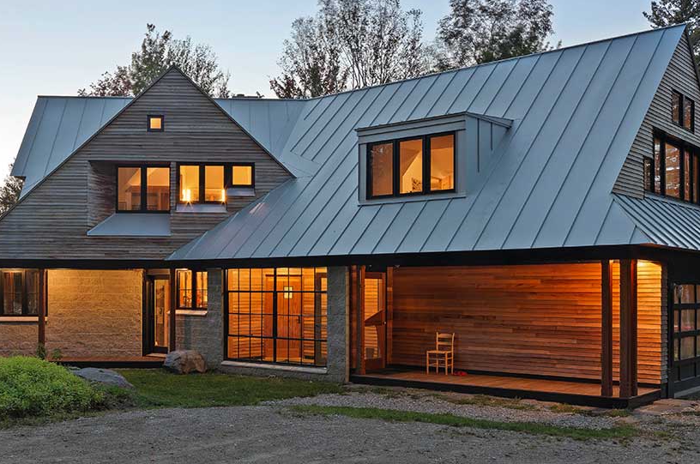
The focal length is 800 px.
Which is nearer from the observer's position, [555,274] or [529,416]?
[529,416]

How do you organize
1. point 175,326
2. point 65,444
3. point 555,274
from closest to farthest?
1. point 65,444
2. point 555,274
3. point 175,326

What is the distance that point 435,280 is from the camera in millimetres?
17626

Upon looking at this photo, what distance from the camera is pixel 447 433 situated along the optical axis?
10.2 metres

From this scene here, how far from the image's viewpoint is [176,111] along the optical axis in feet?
65.0

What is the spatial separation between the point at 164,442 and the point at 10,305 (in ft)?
39.2

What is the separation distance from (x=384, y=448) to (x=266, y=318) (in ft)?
28.3

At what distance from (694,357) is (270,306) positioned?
8.58 metres

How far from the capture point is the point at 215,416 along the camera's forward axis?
1152 cm

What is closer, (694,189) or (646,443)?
(646,443)

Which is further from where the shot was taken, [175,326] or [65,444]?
[175,326]

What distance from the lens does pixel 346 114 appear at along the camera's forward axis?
67.7 feet

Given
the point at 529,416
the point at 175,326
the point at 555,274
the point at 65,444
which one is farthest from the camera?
the point at 175,326

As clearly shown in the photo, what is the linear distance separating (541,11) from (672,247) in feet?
89.0

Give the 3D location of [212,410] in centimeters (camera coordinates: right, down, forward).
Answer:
(-207, 268, 1221)

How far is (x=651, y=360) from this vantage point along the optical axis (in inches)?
586

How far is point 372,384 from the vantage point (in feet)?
51.7

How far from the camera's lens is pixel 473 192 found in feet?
50.5

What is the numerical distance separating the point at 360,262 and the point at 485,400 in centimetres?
353

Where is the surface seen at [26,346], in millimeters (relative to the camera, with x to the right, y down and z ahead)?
(-7720, 2737, 19472)

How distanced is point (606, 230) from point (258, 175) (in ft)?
30.9

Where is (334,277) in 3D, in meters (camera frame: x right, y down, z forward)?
(-0.30, 0.90, 16.08)

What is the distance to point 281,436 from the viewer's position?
32.7 ft
